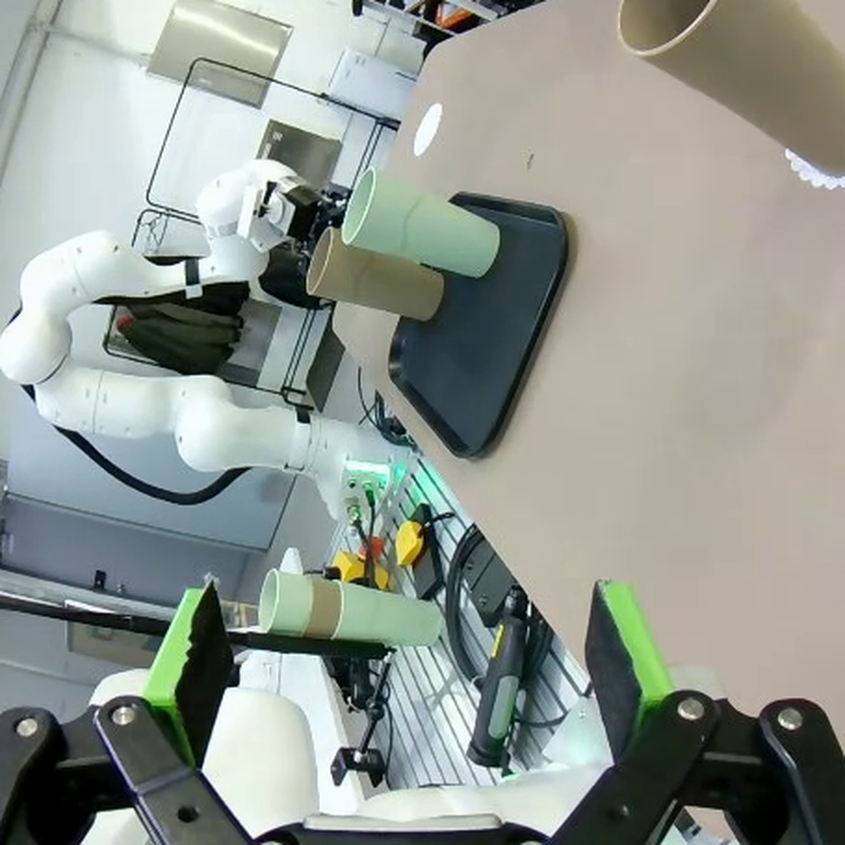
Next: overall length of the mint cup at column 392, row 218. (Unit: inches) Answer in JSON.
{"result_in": 6.7}
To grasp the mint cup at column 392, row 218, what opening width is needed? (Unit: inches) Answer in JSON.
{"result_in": 2.9}
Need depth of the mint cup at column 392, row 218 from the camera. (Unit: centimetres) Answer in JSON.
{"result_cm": 66.5}
